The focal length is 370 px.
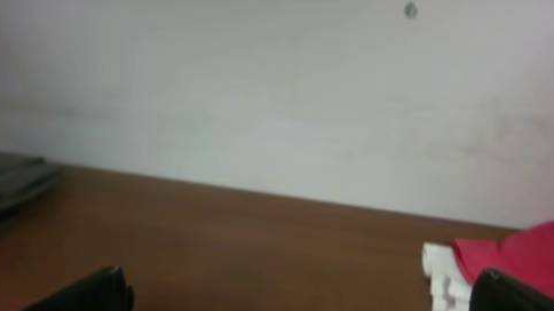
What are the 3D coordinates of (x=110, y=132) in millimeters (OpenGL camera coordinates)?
(-334, 47, -768)

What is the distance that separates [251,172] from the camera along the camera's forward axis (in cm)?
70.2

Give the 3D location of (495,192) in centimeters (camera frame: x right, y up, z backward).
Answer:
(35.0, -6.0, -57.2)

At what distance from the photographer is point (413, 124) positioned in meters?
0.57

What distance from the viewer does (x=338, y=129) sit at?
24.01 inches

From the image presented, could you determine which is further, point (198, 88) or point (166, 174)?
point (166, 174)

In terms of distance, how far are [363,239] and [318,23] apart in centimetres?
33.7

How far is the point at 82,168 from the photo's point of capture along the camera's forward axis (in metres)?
0.82

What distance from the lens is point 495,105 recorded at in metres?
0.52

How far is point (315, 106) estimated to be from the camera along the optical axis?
23.83 inches

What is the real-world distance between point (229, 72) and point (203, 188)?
0.24 metres

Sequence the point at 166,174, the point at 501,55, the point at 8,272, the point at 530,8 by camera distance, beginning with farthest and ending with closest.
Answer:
the point at 166,174
the point at 8,272
the point at 501,55
the point at 530,8

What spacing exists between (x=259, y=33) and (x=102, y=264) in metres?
0.41

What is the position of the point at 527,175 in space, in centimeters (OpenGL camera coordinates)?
(38.5, -3.1, -54.5)

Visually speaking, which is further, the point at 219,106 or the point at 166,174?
the point at 166,174

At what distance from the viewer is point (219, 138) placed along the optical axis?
69.2 centimetres

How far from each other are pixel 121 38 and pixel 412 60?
49.3 centimetres

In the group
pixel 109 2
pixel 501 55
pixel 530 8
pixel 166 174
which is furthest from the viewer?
pixel 166 174

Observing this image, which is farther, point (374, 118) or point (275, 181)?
point (275, 181)

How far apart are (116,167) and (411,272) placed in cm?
62.1

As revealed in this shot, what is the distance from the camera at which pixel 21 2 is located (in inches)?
27.50

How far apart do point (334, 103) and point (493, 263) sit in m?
0.33

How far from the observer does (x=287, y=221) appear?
624 mm
